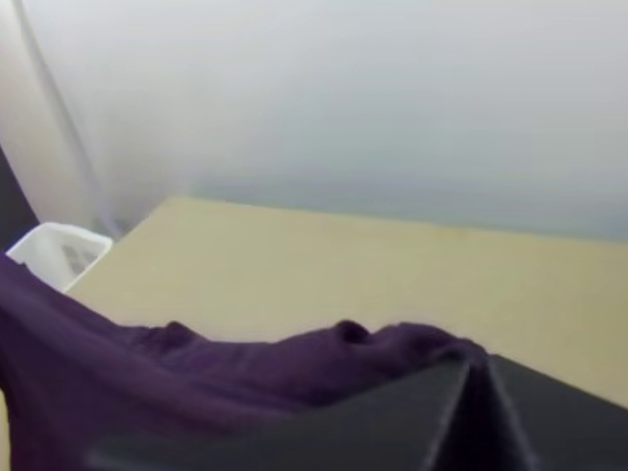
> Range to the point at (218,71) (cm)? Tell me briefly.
Approximately 82.7 centimeters.
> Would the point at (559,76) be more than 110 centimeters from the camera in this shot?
Nope.
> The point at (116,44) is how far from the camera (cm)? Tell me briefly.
Roughly 94.9 centimeters from the viewpoint.
